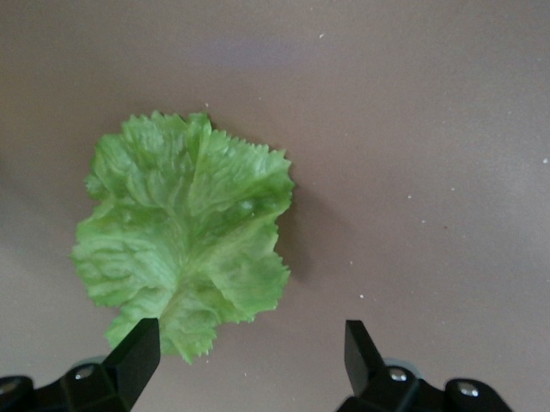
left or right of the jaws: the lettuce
left

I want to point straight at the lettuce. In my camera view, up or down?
up

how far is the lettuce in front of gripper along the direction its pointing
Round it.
~2 centimeters

